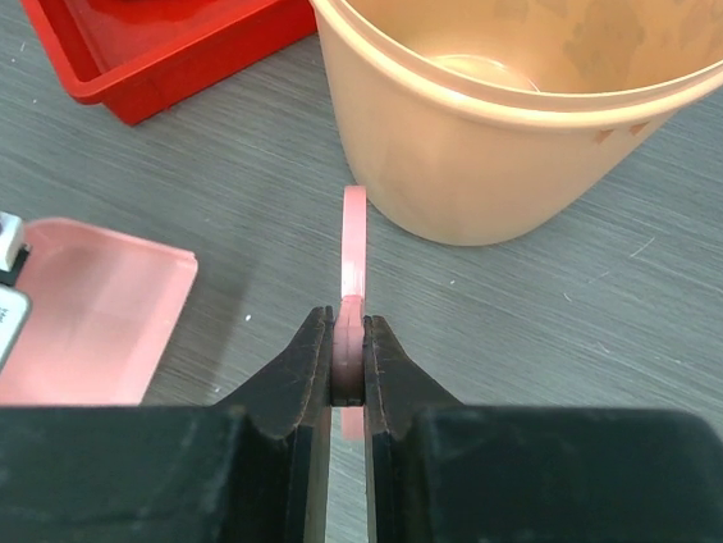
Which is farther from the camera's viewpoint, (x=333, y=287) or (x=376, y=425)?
(x=333, y=287)

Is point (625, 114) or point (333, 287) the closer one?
point (625, 114)

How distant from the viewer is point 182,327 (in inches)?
16.34

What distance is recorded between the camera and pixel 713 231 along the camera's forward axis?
1.397 ft

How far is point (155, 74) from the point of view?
401 millimetres

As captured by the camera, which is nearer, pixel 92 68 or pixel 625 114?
pixel 625 114

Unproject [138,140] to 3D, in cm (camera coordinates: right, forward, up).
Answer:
(-20.7, 45.9, 12.2)

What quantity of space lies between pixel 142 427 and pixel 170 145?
18.52 inches

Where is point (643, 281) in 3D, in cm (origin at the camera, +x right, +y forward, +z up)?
(23.5, 41.7, -0.8)

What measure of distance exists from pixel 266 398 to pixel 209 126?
0.429m

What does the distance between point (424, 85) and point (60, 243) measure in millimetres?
268

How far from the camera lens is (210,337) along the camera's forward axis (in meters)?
0.412

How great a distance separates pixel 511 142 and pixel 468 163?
32mm

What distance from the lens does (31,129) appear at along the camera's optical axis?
0.464m

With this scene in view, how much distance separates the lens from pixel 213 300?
0.420 meters

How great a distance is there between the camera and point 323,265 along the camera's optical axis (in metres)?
0.426

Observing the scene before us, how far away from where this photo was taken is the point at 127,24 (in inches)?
19.21

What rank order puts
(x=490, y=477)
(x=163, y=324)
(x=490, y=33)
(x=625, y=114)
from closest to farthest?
(x=490, y=477) → (x=625, y=114) → (x=163, y=324) → (x=490, y=33)

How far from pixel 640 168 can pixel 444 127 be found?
0.993 ft

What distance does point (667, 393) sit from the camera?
39.4 centimetres

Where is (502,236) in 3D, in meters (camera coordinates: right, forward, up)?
(0.105, 0.376, 0.026)

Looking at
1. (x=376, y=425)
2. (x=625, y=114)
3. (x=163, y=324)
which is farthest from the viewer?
(x=163, y=324)

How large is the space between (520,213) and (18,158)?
44.7 cm
